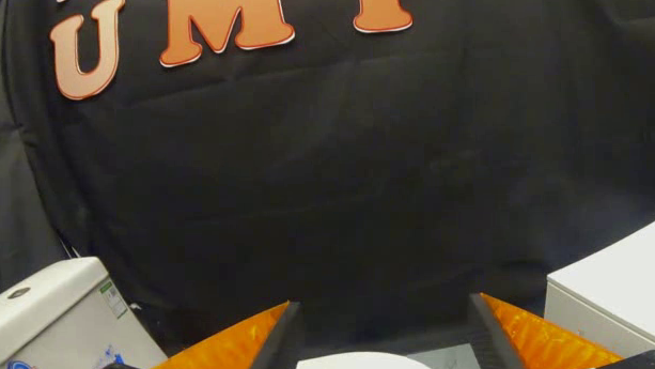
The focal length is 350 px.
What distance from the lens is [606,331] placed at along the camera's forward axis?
10.89 inches

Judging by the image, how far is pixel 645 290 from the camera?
0.863 ft

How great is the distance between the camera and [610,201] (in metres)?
0.850

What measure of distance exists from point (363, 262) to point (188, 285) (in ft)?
1.904

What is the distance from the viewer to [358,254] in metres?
1.017

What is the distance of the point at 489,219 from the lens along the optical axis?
99.8 centimetres

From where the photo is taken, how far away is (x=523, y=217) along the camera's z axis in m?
0.989

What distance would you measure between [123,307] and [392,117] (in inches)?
32.46

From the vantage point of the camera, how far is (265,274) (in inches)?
40.68

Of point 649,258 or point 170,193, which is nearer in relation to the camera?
point 649,258

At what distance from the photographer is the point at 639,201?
0.788 metres

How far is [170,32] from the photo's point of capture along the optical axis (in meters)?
0.839

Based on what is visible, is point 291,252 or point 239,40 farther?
point 291,252

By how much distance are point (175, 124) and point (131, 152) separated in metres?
0.178

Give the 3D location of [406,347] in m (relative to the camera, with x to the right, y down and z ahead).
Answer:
(0.261, 0.681, 1.121)

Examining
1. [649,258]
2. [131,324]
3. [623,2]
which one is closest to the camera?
[649,258]

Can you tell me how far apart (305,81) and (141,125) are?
1.625 feet

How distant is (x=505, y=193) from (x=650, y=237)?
62.5cm

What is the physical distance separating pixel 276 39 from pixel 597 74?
3.135 feet

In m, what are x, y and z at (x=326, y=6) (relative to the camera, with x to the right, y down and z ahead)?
(-0.021, -0.558, 0.854)

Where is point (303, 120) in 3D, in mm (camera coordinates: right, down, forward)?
(-66, -194, 919)

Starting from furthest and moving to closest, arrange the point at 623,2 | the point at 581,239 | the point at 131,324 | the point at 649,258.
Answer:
the point at 581,239, the point at 623,2, the point at 131,324, the point at 649,258

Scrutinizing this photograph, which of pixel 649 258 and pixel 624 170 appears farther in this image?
pixel 624 170
